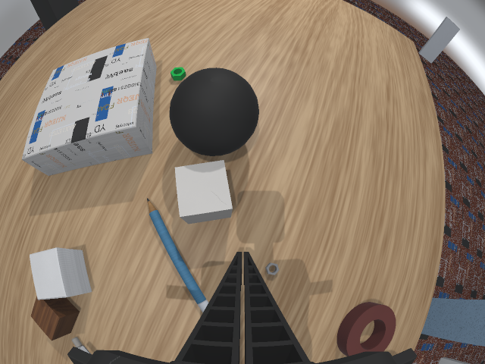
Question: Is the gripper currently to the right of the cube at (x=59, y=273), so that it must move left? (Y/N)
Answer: Y

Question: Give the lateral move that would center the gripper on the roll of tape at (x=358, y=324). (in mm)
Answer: 102mm to the right

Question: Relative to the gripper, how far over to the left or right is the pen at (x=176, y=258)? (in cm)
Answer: 5.3cm to the left

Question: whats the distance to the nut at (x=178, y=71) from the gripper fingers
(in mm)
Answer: 220mm

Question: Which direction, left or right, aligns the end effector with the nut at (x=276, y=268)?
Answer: right

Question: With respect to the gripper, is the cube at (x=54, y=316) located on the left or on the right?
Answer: left

